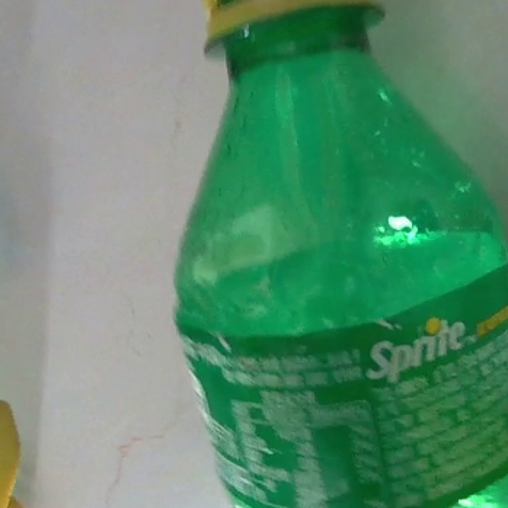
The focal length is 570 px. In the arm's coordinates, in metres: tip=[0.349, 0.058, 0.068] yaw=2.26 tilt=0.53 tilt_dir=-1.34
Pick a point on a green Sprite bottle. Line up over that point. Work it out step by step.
Green Sprite bottle: at (352, 316)
Where the gripper would land: (277, 431)
Gap right in the image ≈ 0.014 m
Gap up in the image ≈ 0.025 m
Image right, in the arm's axes = (cos(yaw), sin(yaw)) = (cos(2.26), sin(2.26)) = (-0.636, 0.772)
Image up, in the arm's axes = (-sin(yaw), cos(yaw)) = (-0.772, -0.636)
Move = gap right × image right + gap up × image up = 0.014 × (-0.636, 0.772) + 0.025 × (-0.772, -0.636) = (-0.028, -0.005) m
Goal = tip + move = (0.349, 0.058) + (-0.028, -0.005) = (0.321, 0.053) m
Length of the move = √((-0.028)² + (-0.005)²) = 0.028 m
Lined up already (within 0.02 m)? 0.028 ≥ 0.02, so no
